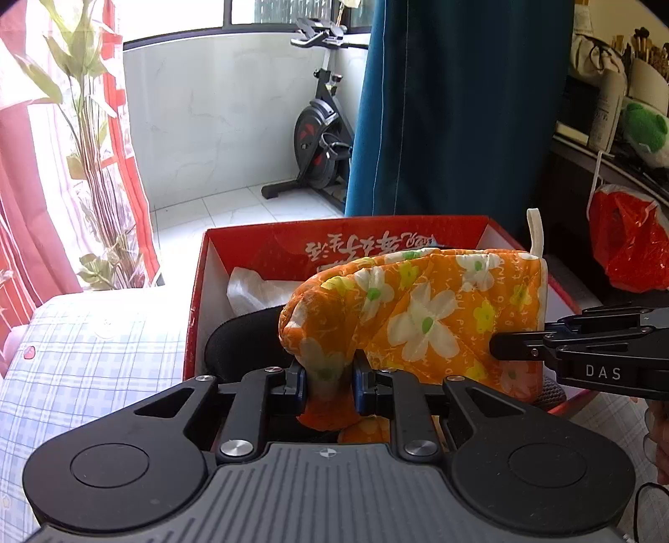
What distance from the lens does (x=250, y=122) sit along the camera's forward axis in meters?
1.653

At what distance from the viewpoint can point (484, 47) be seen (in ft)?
0.879

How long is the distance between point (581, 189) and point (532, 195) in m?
0.154

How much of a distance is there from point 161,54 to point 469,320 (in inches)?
72.86

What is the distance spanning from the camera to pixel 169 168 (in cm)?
158.2

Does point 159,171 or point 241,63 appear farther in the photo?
point 159,171

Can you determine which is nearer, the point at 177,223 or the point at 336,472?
the point at 336,472

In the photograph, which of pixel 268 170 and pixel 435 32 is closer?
pixel 435 32

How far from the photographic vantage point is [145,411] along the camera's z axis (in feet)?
0.230

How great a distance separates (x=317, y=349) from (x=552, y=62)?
45.1cm

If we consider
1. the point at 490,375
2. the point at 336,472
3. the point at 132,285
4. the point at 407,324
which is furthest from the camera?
the point at 132,285

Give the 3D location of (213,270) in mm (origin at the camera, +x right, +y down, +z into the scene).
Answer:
(-97, -11, 250)

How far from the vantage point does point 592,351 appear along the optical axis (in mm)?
118

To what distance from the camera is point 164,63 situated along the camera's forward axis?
1.187 metres

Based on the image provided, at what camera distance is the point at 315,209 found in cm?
167.9

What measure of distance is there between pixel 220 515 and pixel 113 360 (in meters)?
0.346

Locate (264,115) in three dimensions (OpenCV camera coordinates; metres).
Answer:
(-0.395, -1.007, 1.663)

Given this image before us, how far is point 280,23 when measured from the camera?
4.480 feet

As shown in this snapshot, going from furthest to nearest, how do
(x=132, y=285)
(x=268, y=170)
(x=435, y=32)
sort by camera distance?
1. (x=268, y=170)
2. (x=132, y=285)
3. (x=435, y=32)

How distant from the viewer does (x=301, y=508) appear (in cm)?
4.3

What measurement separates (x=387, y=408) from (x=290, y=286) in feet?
0.638

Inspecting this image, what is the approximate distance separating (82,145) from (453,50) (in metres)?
0.669

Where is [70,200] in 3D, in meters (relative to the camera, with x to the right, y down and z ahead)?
(-0.497, -0.158, 0.432)
